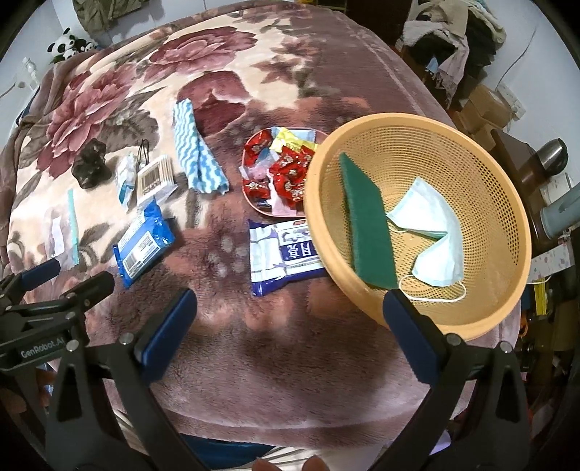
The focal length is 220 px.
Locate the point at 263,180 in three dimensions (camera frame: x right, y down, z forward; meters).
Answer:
(-0.032, -0.068, 0.294)

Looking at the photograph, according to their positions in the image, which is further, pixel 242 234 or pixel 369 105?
pixel 369 105

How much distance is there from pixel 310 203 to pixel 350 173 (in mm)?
78

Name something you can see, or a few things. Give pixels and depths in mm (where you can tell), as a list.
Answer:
- orange mesh basket [482, 188]
- pale blue face mask [431, 232]: 243 mm
- blue-and-white wavy cloth [195, 159]: 277 mm
- black scrunchie [90, 168]

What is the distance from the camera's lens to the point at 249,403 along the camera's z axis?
197 mm

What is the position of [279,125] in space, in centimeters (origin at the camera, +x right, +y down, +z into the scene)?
(-1.2, -17.3, 33.6)

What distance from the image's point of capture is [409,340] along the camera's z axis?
75mm

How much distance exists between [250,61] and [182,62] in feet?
0.81

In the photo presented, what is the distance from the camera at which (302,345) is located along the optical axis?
0.22m

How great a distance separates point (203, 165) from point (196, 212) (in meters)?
0.07

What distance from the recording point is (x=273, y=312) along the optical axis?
250 mm

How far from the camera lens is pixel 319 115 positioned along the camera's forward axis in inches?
13.64

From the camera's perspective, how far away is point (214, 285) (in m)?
0.26

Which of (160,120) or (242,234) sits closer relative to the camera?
(242,234)

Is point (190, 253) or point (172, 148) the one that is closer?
point (190, 253)

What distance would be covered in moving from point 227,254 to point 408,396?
0.957 feet

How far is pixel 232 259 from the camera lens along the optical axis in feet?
0.89

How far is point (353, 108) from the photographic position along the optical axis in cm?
35.5
